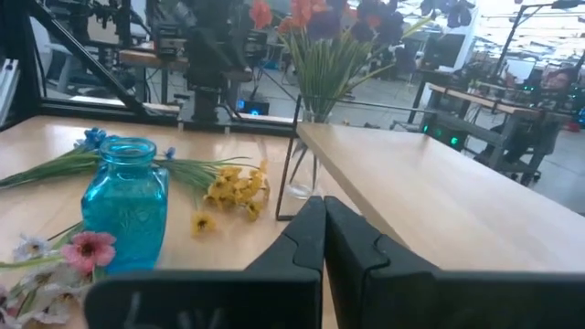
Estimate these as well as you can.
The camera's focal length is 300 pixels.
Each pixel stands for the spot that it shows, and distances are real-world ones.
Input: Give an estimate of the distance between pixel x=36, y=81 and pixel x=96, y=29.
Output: A straight line from pixel x=36, y=81 to pixel x=96, y=29 would be 186.2 cm long.
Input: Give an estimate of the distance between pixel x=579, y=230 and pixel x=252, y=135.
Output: A straight line from pixel x=579, y=230 to pixel x=252, y=135 would be 61.3 cm long.
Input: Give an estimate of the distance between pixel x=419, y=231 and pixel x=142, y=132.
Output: A straight line from pixel x=419, y=231 to pixel x=142, y=132 would be 61.1 cm long.
